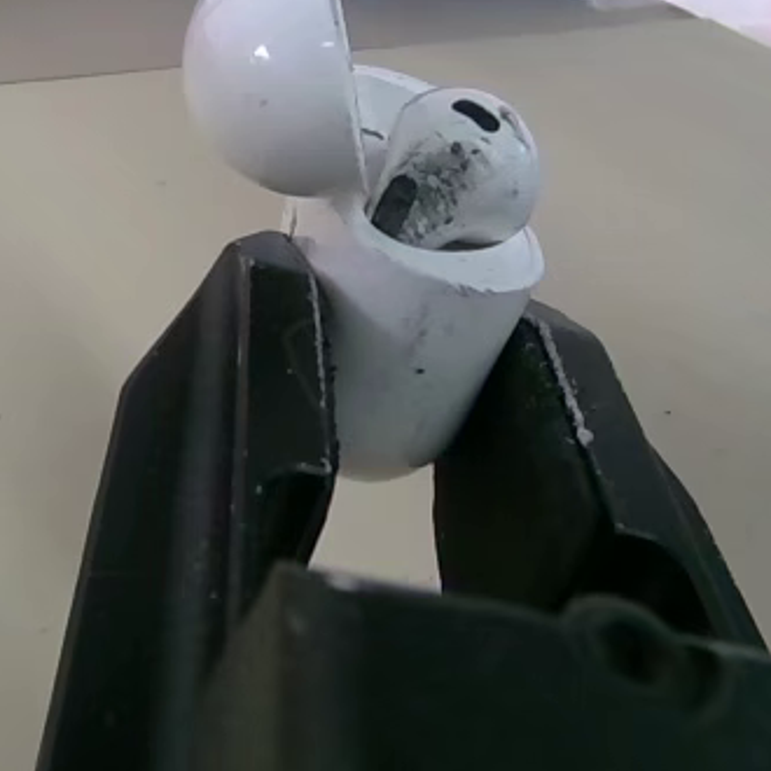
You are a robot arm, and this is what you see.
(1) Want the lid at (267,68) closer to the image centre? Push it from which side, right or left?
Solution: Left.
(2) Pushing the earbud at (461,178) in a straight line until it touches the lid at (267,68): which way does the earbud at (461,178) travel in the camera's view, left or right?
Solution: Left.
